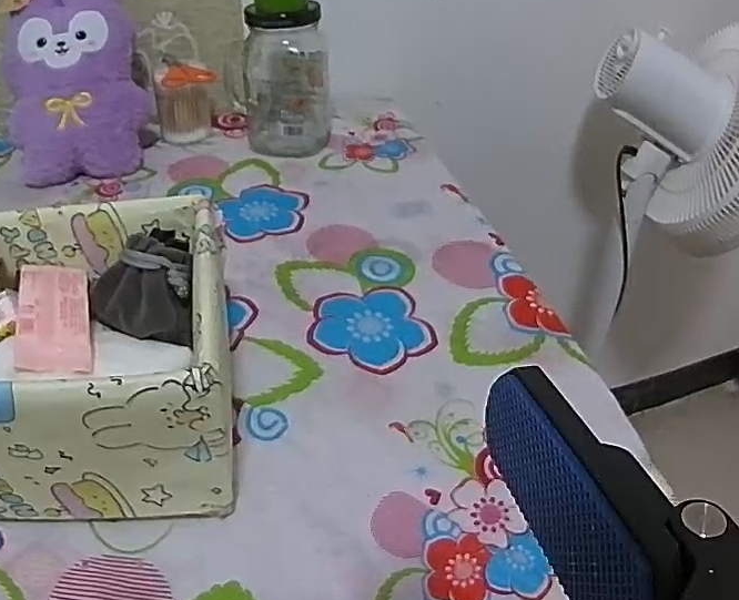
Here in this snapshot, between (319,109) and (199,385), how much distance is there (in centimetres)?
42.0

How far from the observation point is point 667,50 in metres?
0.676

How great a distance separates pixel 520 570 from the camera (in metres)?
0.298

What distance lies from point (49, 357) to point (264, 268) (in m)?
0.205

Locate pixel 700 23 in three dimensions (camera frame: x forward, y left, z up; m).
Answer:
(0.850, -0.501, 0.360)

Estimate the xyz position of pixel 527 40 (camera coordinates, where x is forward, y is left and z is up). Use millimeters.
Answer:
(790, -207, 307)

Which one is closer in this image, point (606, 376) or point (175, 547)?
point (175, 547)

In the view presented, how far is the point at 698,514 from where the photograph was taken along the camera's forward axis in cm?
8.1

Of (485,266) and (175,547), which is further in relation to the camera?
(485,266)

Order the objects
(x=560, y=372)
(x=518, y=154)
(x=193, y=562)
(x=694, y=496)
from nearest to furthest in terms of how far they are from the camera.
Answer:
(x=193, y=562) → (x=560, y=372) → (x=518, y=154) → (x=694, y=496)

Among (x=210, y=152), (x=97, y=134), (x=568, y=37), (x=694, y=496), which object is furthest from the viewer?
(x=694, y=496)

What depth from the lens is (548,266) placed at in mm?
1006

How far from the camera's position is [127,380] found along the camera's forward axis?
0.253 metres

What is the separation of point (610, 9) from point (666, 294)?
557 mm

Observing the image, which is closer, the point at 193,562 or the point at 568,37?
the point at 193,562

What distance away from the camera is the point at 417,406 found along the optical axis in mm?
383

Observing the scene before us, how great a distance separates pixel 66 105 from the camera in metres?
0.557

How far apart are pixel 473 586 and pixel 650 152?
60.6 cm

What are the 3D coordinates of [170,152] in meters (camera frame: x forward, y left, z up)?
(0.645, 0.196, 0.145)

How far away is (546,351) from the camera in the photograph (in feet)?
1.382

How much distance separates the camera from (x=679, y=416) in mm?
1343

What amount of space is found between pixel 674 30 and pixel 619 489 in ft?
3.082

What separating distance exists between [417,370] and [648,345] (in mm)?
974
